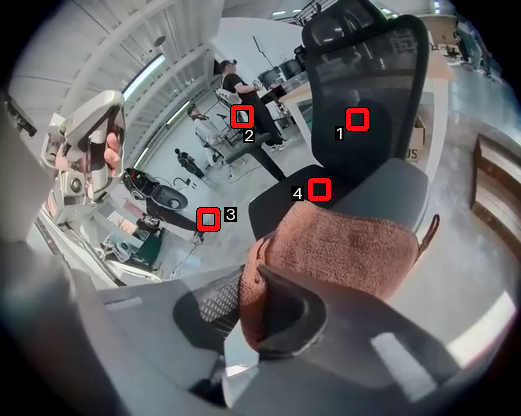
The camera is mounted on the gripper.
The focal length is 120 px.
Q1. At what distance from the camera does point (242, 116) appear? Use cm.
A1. 161.0

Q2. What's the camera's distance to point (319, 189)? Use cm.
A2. 53.7

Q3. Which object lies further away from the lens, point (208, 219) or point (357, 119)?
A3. point (208, 219)

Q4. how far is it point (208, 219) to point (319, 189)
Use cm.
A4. 207.8

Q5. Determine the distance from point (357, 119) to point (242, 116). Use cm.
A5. 176.6

